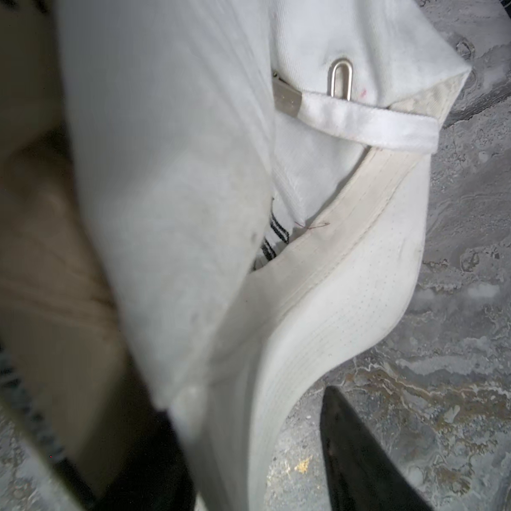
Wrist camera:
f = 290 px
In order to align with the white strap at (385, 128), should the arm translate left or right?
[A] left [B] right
B
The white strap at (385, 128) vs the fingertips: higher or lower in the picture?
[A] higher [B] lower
A
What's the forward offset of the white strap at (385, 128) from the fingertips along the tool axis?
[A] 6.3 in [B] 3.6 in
B
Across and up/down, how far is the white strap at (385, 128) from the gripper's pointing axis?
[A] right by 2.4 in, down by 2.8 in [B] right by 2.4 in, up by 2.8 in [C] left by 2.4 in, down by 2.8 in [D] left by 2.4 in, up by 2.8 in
B
